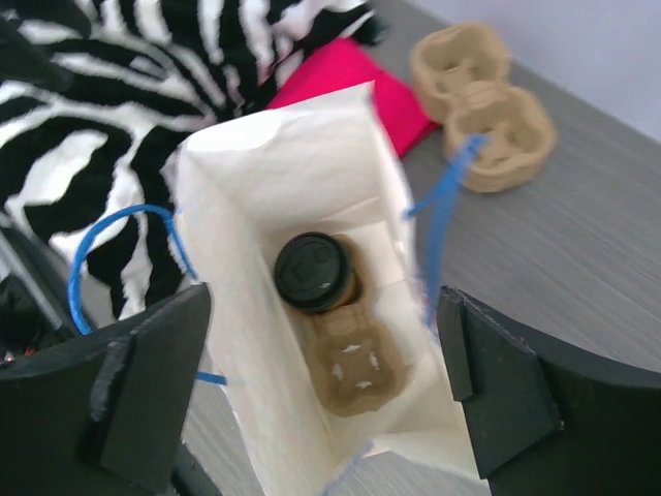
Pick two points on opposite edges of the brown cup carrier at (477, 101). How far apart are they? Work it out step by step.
Physical size ≈ 22.2 cm
Edges: (436, 32), (525, 181)
Size in pixels = √((525 - 436)² + (181 - 32)²) = 174 px
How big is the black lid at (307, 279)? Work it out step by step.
Physical size ≈ 8.2 cm
Edges: (294, 305), (331, 238)
Size in pixels = √((331 - 294)² + (305 - 238)²) = 77 px
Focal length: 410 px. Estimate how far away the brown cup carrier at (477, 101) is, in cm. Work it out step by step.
Depth = focal length × physical size / size in pixels = 410 × 22.2 / 174 = 52.3 cm
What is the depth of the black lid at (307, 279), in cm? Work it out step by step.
Depth = focal length × physical size / size in pixels = 410 × 8.2 / 77 = 43.7 cm
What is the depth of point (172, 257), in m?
0.571
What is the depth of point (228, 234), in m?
0.366
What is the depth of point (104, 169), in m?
0.500
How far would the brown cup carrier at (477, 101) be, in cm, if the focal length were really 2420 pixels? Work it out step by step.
Depth = focal length × physical size / size in pixels = 2420 × 22.2 / 174 = 308.8 cm
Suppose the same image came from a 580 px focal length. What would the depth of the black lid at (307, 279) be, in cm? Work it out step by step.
Depth = focal length × physical size / size in pixels = 580 × 8.2 / 77 = 61.8 cm
